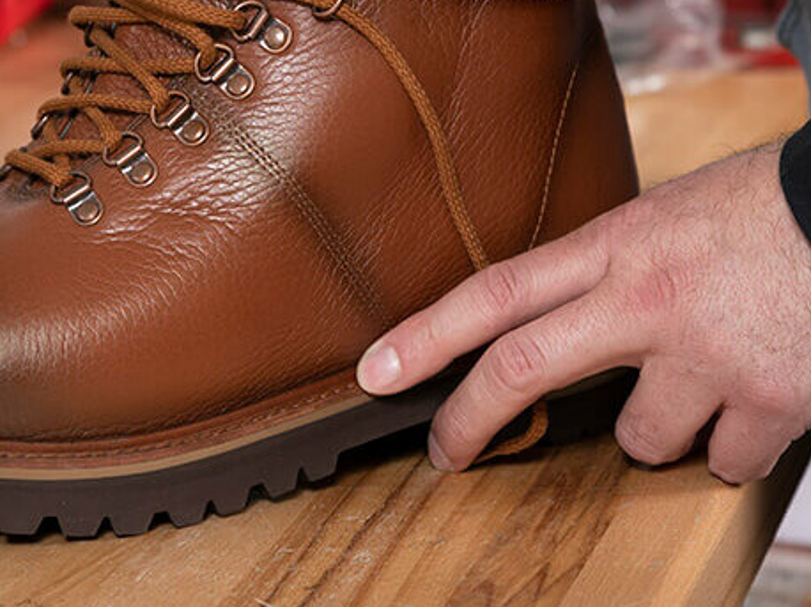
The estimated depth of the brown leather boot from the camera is 946 mm.
